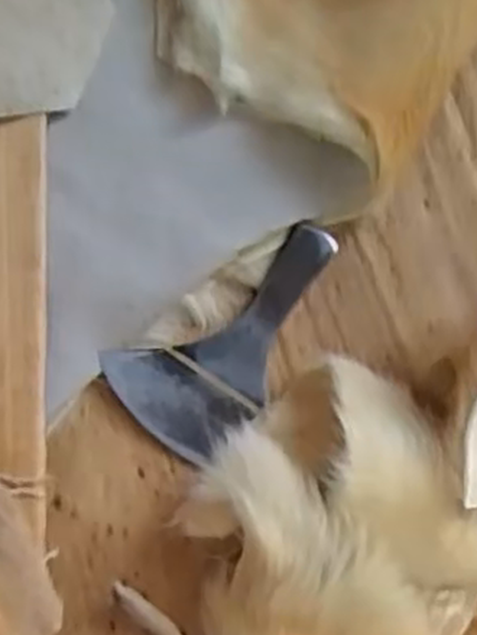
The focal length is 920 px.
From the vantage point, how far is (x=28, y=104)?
1.509 feet

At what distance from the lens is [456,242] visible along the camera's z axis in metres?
0.48

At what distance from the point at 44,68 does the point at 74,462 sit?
0.20m

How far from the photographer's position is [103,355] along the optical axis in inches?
17.33

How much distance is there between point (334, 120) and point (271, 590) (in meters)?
0.22

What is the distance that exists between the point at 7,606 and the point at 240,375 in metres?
0.15

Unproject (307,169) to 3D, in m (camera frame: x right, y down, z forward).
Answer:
(0.033, -0.074, 0.472)

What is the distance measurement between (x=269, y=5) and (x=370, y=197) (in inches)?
4.53

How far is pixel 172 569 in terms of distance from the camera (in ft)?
1.36

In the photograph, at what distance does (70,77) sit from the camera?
0.47m

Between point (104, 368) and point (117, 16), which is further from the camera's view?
point (117, 16)

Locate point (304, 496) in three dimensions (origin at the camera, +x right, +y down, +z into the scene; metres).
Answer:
(0.028, 0.077, 0.397)

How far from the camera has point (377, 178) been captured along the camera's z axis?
465mm

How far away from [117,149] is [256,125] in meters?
0.07

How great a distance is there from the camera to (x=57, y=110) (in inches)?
18.32

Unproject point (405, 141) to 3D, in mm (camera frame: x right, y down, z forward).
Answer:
(80, -86, 464)

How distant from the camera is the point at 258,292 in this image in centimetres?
46.3

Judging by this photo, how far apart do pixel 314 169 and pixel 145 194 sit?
8.6 cm

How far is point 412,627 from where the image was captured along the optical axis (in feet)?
1.32
